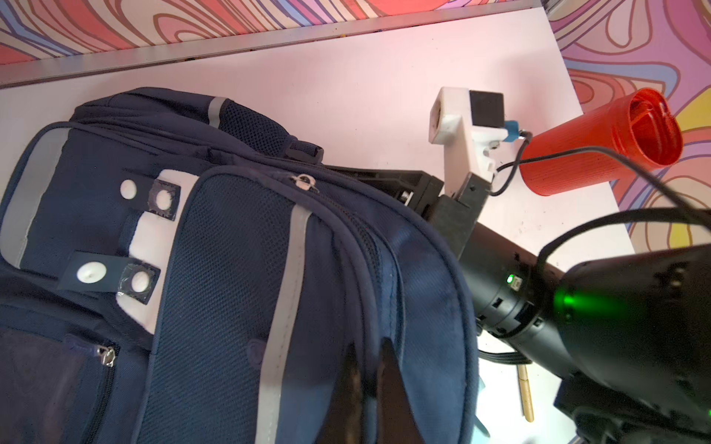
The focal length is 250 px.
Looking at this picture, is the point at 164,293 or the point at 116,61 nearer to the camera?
the point at 164,293

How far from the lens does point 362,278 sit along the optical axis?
0.301 feet

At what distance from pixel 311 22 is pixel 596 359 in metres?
0.477

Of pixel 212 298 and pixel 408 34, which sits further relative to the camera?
pixel 408 34

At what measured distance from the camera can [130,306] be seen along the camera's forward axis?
0.172 metres

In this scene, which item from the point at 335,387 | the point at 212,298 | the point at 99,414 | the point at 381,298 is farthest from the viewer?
the point at 99,414

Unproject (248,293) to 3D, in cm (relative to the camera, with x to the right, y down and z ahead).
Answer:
(-5.6, 3.6, 12.8)

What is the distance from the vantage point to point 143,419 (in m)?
0.144

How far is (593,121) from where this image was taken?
341 mm

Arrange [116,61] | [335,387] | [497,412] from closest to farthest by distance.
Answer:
[335,387] → [116,61] → [497,412]

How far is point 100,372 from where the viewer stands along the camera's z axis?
0.165 metres

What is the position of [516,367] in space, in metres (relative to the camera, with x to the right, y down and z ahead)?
(0.256, 0.226, 0.401)

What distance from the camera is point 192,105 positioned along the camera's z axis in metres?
0.223

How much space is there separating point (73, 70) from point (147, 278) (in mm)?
305

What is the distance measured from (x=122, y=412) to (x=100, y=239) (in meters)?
0.113

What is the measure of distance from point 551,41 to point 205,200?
0.700 m

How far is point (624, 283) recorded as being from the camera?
9.8 centimetres

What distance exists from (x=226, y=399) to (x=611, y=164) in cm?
47.9

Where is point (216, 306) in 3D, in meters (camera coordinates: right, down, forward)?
(-0.076, 0.044, 0.134)

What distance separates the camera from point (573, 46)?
0.548 meters

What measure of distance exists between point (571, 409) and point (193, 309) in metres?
0.228

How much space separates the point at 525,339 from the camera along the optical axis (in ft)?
0.479

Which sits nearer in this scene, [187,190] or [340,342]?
[340,342]
